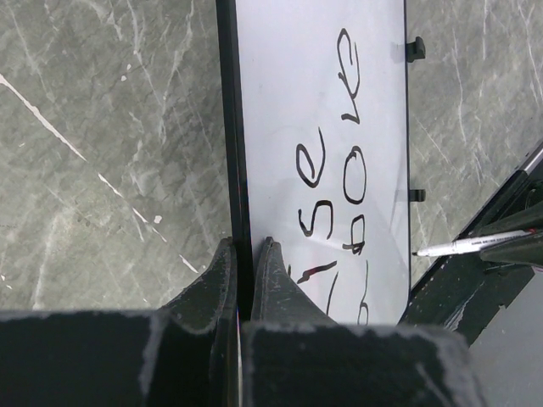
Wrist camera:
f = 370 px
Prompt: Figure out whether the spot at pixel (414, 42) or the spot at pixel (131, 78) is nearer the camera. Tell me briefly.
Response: The spot at pixel (131, 78), by the look of it.

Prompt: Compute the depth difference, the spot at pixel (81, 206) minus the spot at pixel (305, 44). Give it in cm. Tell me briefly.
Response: The spot at pixel (81, 206) is 13.7 centimetres farther back.

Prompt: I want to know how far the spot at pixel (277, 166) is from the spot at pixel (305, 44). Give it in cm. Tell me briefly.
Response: Somewhere around 6.2 centimetres.

